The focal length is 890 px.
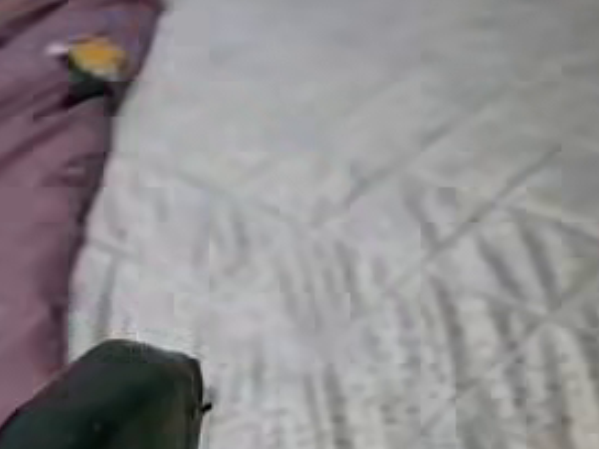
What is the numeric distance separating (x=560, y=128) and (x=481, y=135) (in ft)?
0.204

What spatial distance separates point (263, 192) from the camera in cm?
67.7

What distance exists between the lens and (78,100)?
0.795m

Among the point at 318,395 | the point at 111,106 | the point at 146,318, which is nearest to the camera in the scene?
the point at 318,395

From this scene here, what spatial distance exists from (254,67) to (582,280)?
16.31 inches

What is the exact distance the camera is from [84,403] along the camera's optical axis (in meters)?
0.080

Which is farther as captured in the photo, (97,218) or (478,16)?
(478,16)

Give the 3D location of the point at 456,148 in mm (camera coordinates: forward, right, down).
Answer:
(690, 122, -58)

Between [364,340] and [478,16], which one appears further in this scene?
[478,16]

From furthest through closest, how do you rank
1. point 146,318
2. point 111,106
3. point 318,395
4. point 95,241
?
1. point 111,106
2. point 95,241
3. point 146,318
4. point 318,395

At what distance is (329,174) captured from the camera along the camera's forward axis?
68.4cm

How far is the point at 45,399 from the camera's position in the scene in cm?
8.3

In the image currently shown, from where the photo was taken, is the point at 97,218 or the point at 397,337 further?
the point at 97,218

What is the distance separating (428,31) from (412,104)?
141mm

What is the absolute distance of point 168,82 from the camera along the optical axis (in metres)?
0.849

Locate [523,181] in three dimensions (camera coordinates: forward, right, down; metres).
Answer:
(0.641, 0.162, -0.031)

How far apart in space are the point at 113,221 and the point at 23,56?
0.236 m

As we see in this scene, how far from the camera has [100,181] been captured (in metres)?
0.724

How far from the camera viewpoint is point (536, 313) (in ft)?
1.725

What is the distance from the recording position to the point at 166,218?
26.32 inches

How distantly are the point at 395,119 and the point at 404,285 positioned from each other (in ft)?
0.691

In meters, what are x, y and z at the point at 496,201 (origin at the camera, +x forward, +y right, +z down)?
(0.625, 0.139, -0.016)

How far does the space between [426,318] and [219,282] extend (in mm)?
143
